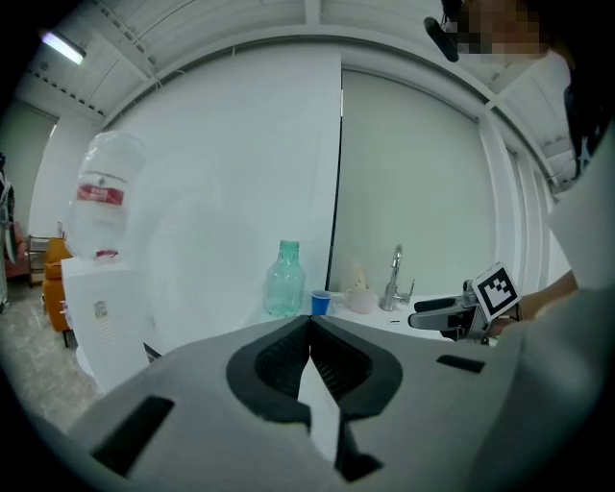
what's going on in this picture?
a fisheye view from a gripper shows a white room with a water dispenser on the left, and a counter with a tap, a bottle and some cups, while a person stands on the right near another gripper with a square marker on it.
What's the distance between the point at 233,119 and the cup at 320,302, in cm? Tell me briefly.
My estimate is 101.7 centimetres.
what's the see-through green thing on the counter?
a bottle
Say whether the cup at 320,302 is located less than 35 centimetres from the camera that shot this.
no
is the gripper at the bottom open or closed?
it looks closed or nearly so
